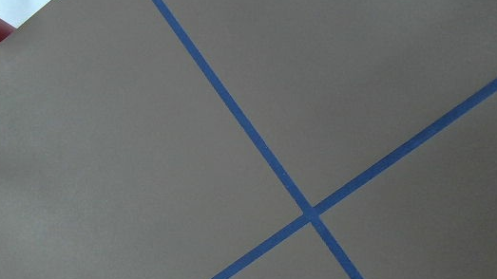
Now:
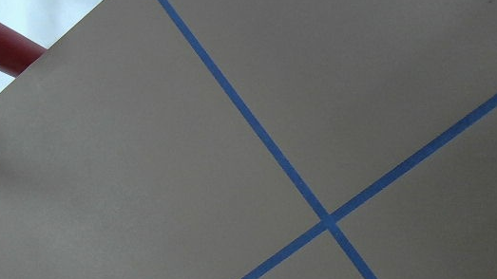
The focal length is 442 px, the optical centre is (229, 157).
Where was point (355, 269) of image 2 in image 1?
[338, 264]
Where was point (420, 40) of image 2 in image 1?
[409, 30]
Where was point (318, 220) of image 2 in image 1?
[301, 213]
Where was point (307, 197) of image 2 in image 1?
[290, 189]
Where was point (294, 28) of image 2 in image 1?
[280, 14]
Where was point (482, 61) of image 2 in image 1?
[471, 53]
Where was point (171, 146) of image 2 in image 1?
[148, 133]
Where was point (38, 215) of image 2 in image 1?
[4, 204]
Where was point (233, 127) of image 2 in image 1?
[214, 115]
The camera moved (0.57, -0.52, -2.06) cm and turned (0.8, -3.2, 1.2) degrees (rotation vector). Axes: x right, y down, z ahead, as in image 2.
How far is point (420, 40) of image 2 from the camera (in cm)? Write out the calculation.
Match in image 1: (409, 30)
Lens distortion: small
With the camera's turn undone = (409, 30) rotated by (-0.8, 3.2, -1.2) degrees = (435, 30)
Parallax in x = 435 − 420 = 15 px
Pixels from centre = 435 − 229 = 206 px
Depth = (focal length × move right − pixels from centre × move ahead) ÷ parallax = (442 × 0.57 − 206 × (-2.06)) ÷ 15 = (251.94 − (-424.36)) ÷ 15 = 676.3 ÷ 15 = 45.1 cm
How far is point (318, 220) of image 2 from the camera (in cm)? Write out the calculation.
Match in image 1: (301, 213)
Lens distortion: small
With the camera's turn undone = (301, 213) rotated by (-0.8, 3.2, -1.2) degrees = (328, 218)
Parallax in x = 328 − 318 = 10 px
Pixels from centre = 328 − 229 = 99 px
Depth = (focal length × move right − pixels from centre × move ahead) ÷ parallax = (442 × 0.57 − 99 × (-2.06)) ÷ 10 = (251.94 − (-203.94)) ÷ 10 = 455.88 ÷ 10 = 45.6 cm
